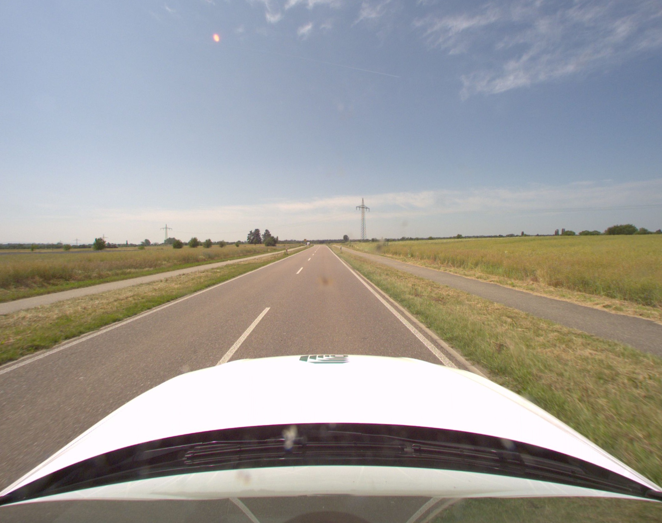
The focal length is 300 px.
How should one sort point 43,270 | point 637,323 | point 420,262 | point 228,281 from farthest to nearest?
1. point 420,262
2. point 43,270
3. point 228,281
4. point 637,323

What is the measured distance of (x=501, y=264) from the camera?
15953mm

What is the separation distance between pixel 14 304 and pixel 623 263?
67.4 feet

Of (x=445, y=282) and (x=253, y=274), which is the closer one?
(x=445, y=282)

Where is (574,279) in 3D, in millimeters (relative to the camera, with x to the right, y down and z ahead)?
(8902, 626, 11397)

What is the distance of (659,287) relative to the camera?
8.44 meters

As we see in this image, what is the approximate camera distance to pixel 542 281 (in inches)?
493

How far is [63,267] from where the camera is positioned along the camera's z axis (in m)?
15.2

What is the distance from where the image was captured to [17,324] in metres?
6.57

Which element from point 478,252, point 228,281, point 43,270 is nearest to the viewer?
point 228,281

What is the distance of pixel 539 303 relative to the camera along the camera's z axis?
876 cm

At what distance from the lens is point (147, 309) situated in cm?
734

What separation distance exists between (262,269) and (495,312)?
13862 millimetres

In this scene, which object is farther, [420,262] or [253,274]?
[420,262]

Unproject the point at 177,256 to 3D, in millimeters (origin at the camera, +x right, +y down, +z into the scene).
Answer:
(-13923, -447, 26502)

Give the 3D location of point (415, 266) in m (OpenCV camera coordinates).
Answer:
(6.15, 0.32, 22.22)

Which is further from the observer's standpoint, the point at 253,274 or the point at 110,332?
the point at 253,274

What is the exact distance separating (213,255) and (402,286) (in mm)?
29064

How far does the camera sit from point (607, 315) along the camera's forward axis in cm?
739

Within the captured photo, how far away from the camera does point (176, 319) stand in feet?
19.9

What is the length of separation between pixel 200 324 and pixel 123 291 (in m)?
7.21

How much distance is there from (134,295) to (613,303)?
46.4ft

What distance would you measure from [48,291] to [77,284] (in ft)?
5.48
